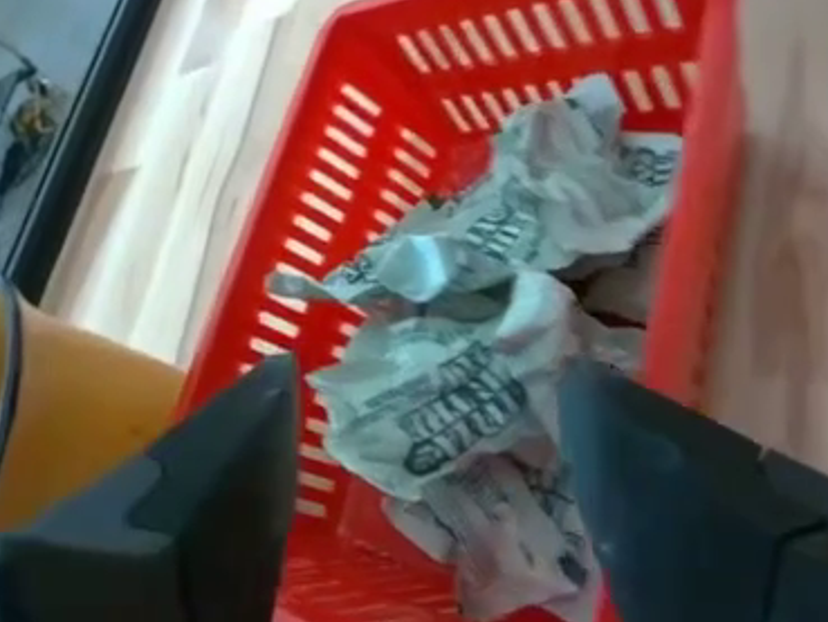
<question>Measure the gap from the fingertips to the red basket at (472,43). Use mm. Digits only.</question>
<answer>114</answer>
